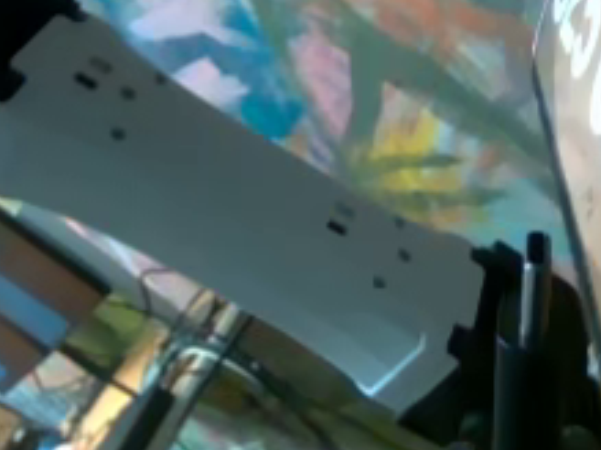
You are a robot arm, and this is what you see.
(1) which is deeper the spot at (413,155) or the spot at (111,341)
A. the spot at (111,341)
B. the spot at (413,155)
Solution: A
(2) Say how far the spot at (234,53) is from the spot at (341,325).
A. 6 feet
B. 10 feet
C. 3 feet
D. 17 feet
Solution: C
(3) Along the viewing direction, how far away is the spot at (509,209)?
A. 8 feet
B. 16 feet
C. 4 feet
D. 2 feet
Solution: C
(4) The spot at (234,53) nearer to the lens than the spot at (325,193)?
A. No
B. Yes
Solution: A
(5) Report the depth value at the spot at (48,371).
A. 15 feet
B. 6 feet
C. 24 feet
D. 10 feet
Solution: D
(6) Straight-line distance, the spot at (111,341) to the spot at (509,209), in feet?
Solution: 4 feet
(7) Depth of the spot at (341,325) from the viewer, in feet?
Solution: 1 foot
(8) How far do you reckon the spot at (413,155) is from the spot at (325,193)?
A. 1 foot
B. 2 feet
C. 3 feet
Solution: C
